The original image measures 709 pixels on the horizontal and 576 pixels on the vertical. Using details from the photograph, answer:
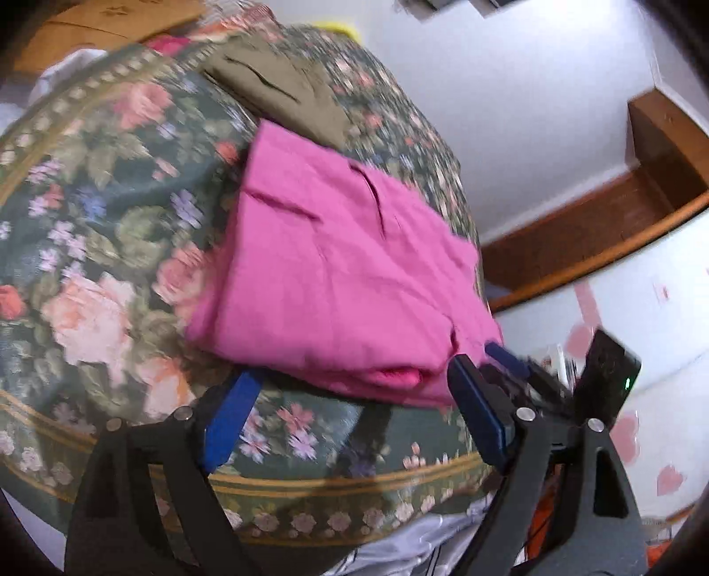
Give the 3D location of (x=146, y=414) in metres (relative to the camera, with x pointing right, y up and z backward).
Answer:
(-0.098, -0.061, -0.088)

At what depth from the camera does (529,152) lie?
1.53 meters

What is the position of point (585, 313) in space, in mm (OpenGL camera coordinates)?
(1170, -142, -1021)

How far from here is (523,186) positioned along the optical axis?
1831mm

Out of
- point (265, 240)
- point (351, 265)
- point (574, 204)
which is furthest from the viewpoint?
point (574, 204)

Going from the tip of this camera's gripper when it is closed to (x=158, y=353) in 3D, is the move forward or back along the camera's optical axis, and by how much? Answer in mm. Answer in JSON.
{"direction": "back", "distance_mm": 23}

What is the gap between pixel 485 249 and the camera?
2.33 meters

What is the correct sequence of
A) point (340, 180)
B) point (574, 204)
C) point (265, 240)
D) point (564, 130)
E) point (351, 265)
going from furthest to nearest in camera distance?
1. point (574, 204)
2. point (564, 130)
3. point (340, 180)
4. point (351, 265)
5. point (265, 240)

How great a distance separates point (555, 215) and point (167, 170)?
257.6 centimetres

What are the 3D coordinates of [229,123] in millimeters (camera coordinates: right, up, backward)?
(-109, 140, -187)

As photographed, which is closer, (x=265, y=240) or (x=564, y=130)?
(x=265, y=240)

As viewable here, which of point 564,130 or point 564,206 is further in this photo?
point 564,206

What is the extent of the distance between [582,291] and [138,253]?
162.6 cm

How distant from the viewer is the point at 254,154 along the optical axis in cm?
14.3

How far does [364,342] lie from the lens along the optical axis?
13.6cm

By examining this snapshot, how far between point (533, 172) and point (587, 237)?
683mm

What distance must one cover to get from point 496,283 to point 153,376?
7.830 feet

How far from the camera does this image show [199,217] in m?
0.16

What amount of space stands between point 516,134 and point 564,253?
993mm

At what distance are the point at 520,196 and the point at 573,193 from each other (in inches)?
21.70

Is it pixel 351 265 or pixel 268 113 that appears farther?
pixel 268 113

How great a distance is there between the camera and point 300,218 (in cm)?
15.0

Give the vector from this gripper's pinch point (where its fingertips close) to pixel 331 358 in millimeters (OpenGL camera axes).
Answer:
(-12, 0, 4)

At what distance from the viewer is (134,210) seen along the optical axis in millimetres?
124

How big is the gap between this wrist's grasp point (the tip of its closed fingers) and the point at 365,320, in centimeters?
2.1

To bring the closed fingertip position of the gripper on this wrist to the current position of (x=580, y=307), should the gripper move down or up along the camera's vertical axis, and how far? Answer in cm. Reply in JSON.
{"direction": "down", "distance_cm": 8.2}

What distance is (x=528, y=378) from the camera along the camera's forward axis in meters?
0.23
